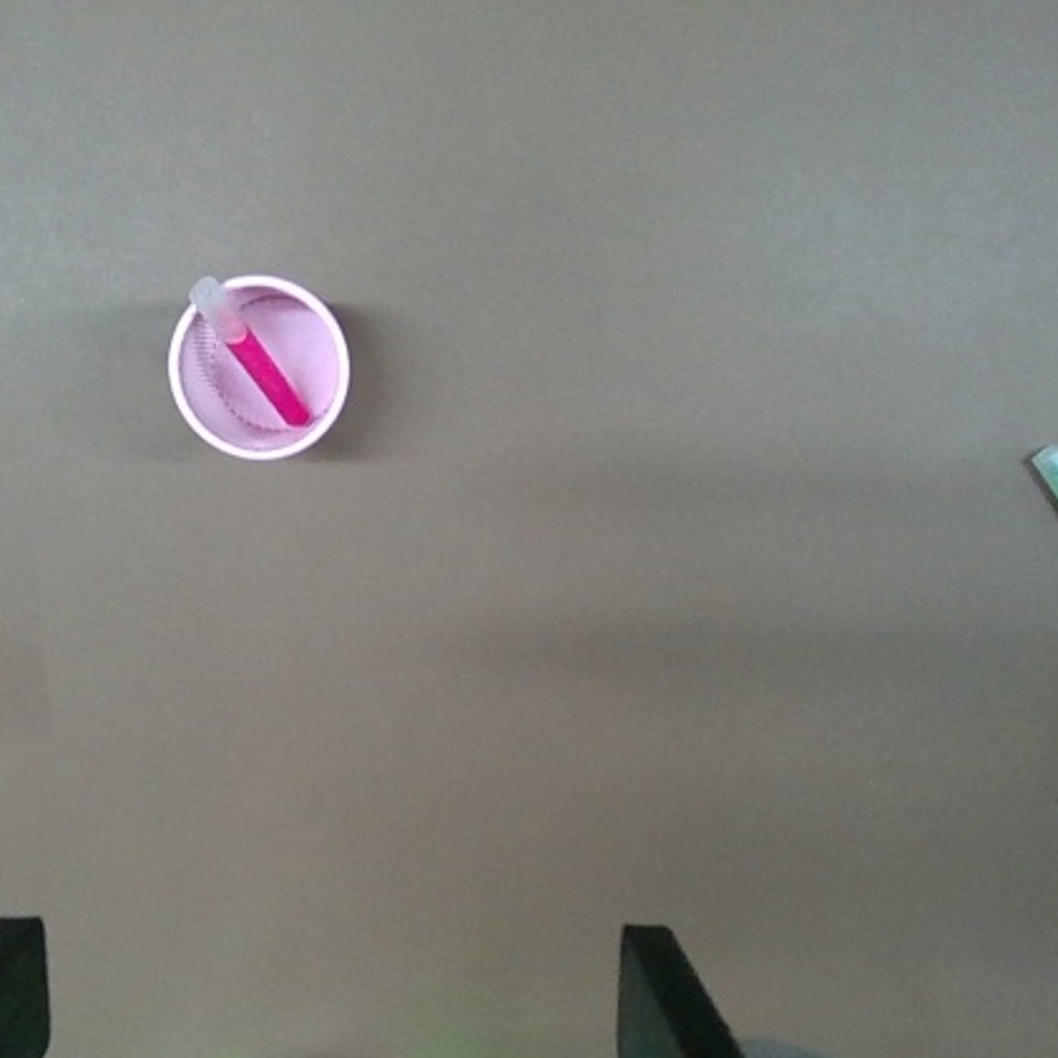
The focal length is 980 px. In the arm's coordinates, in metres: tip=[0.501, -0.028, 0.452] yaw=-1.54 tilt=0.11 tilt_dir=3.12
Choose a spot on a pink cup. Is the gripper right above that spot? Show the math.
Pink cup: at (222, 403)
Spot straight below the gripper: (382, 566)
Error right in the picture ≈ -0.090 m
Error up in the picture ≈ 0.102 m
Picture right, in the arm's axes = (cos(yaw), sin(yaw)) = (cos(-1.54), sin(-1.54)) = (0.031, -1.000)
Picture up, in the arm's axes = (-sin(yaw), cos(yaw)) = (1.000, 0.031)
Move = error right × picture right + error up × picture up = -0.090 × (0.031, -1.000) + 0.102 × (1.000, 0.031) = (0.099, 0.093) m
New position = tip + move = (0.501, -0.028) + (0.099, 0.093) = (0.600, 0.065) m
Length of the move = √(0.099² + 0.093²) = 0.136 m
Lined up (within 0.02 m)? 0.136 ≥ 0.02, so no
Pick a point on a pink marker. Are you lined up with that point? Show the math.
Pink marker: at (212, 300)
Spot straight below the gripper: (382, 566)
Error right in the picture ≈ -0.075 m
Error up in the picture ≈ 0.148 m
Picture right, in the arm's axes = (cos(yaw), sin(yaw)) = (cos(-1.54), sin(-1.54)) = (0.031, -1.000)
Picture up, in the arm's axes = (-sin(yaw), cos(yaw)) = (1.000, 0.031)
Move = error right × picture right + error up × picture up = -0.075 × (0.031, -1.000) + 0.148 × (1.000, 0.031) = (0.146, 0.080) m
New position = tip + move = (0.501, -0.028) + (0.146, 0.080) = (0.647, 0.052) m
Length of the move = √(0.146² + 0.080²) = 0.166 m
Lined up (within 0.02 m)? 0.166 ≥ 0.02, so no
